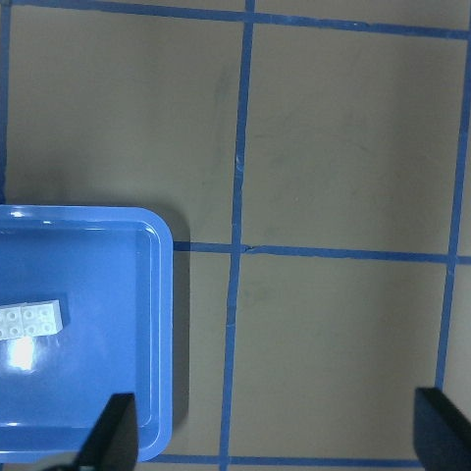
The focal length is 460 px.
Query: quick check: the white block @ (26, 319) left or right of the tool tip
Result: left
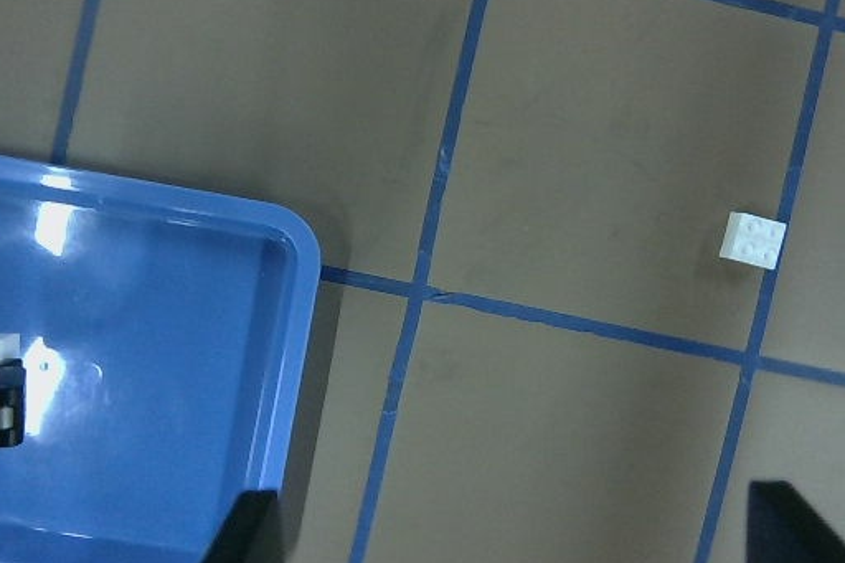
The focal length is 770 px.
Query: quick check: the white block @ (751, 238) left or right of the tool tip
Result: right
